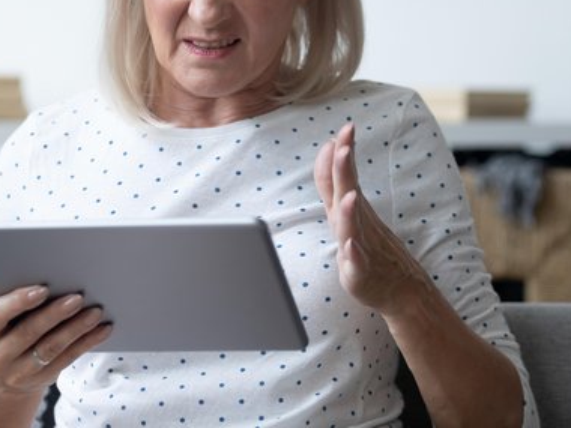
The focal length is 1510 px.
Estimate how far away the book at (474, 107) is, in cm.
345.5
